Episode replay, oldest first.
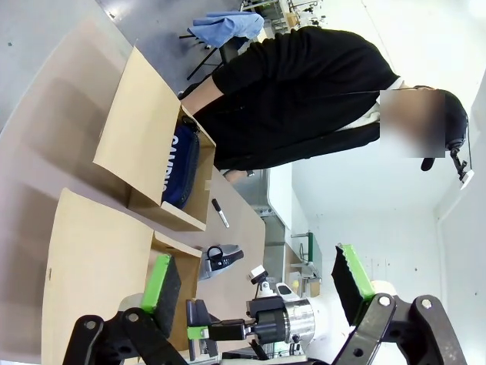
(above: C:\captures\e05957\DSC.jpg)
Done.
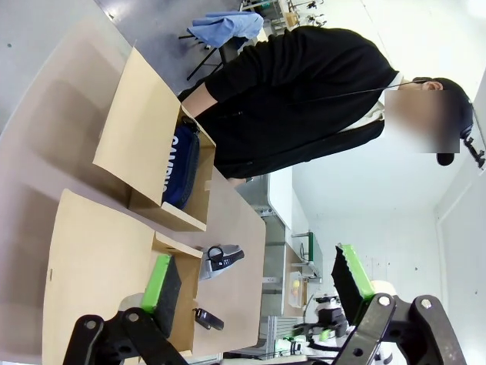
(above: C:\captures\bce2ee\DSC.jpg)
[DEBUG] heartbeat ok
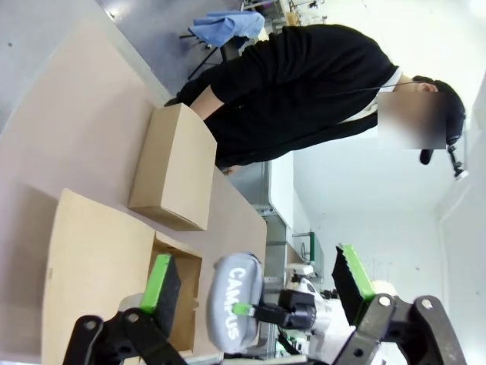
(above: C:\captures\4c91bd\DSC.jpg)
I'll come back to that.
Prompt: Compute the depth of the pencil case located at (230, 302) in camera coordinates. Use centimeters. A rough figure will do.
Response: 50 cm.

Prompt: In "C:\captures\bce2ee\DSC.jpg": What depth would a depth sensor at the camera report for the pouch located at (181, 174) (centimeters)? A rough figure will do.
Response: 61 cm.

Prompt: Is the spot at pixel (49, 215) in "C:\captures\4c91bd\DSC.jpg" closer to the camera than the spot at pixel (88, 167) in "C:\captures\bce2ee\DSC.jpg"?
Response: Yes.

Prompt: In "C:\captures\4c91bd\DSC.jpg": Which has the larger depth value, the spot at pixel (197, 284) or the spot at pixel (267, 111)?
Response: The spot at pixel (267, 111).

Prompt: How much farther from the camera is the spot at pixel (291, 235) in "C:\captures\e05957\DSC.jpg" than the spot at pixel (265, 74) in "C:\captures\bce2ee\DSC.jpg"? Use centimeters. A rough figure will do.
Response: 152 cm.

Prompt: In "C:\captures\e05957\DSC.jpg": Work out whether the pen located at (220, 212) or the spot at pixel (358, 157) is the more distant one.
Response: The spot at pixel (358, 157).

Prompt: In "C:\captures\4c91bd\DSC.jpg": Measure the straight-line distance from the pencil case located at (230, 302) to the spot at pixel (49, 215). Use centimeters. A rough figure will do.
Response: 36 cm.

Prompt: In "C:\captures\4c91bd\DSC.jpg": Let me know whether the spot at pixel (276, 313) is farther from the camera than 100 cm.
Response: No.

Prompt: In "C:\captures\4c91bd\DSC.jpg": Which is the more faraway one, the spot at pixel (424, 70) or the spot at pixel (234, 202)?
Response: The spot at pixel (424, 70).

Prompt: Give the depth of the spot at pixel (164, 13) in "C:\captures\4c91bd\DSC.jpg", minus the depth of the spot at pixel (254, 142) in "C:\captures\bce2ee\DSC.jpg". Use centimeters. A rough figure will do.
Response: 132 cm.

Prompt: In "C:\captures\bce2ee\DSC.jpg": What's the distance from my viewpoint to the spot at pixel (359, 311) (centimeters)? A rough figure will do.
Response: 10 cm.

